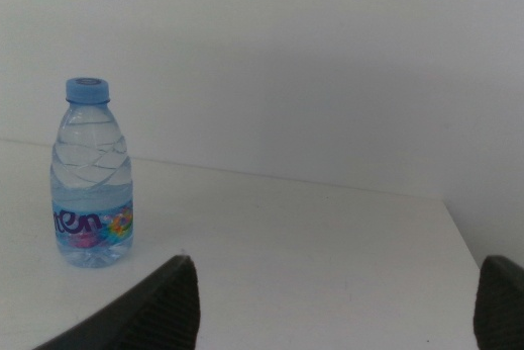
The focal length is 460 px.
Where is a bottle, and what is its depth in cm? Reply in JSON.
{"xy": [90, 177], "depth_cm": 38.1}
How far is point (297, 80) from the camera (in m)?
0.605
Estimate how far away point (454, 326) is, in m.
0.422
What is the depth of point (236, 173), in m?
0.660
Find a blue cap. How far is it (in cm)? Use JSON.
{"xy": [88, 92], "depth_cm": 36.7}
